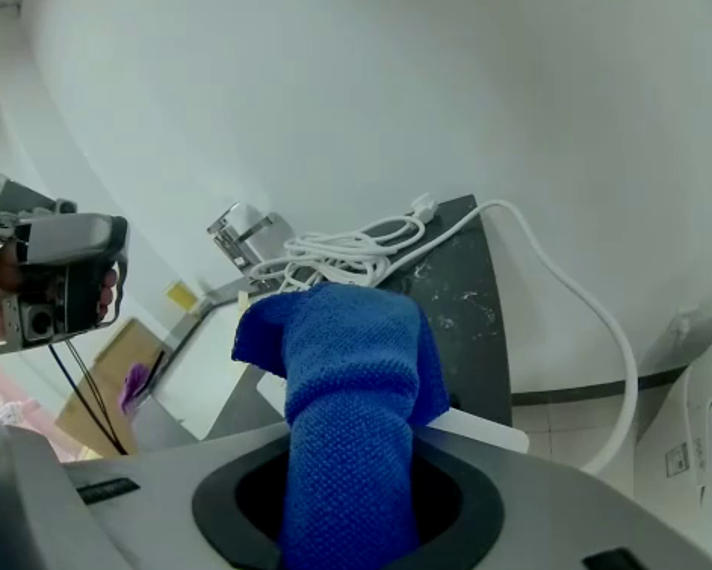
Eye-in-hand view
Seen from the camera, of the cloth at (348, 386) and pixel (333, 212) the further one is pixel (333, 212).
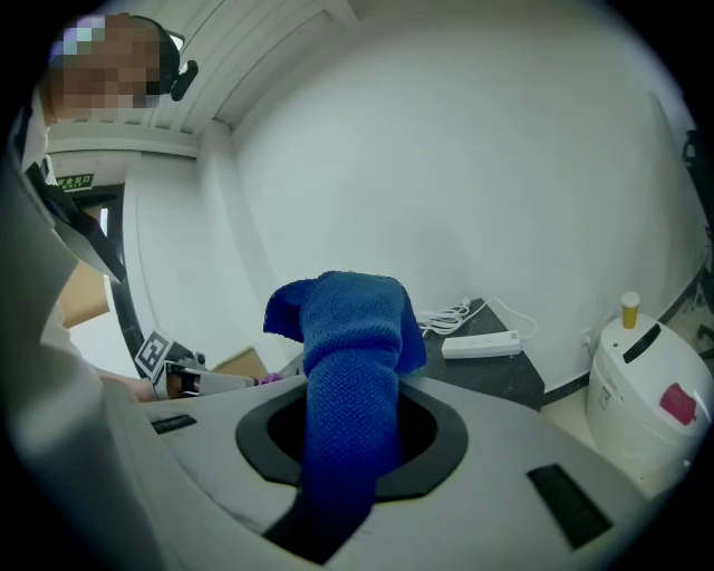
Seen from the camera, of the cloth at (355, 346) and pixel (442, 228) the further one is pixel (442, 228).
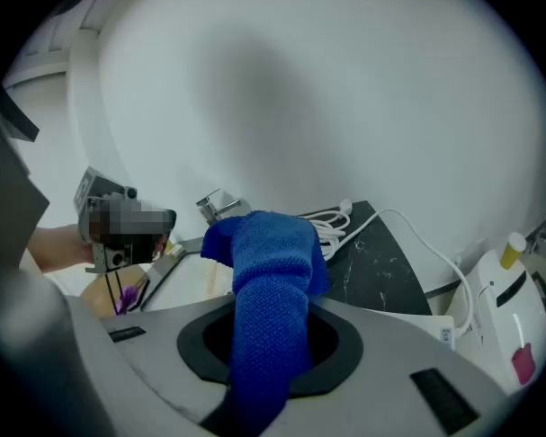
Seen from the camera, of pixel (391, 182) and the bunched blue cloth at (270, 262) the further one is pixel (391, 182).
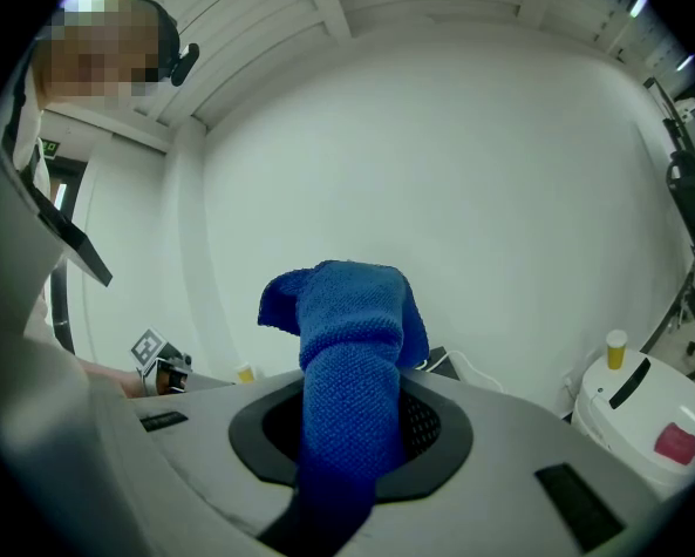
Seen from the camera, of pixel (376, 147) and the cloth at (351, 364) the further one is pixel (376, 147).
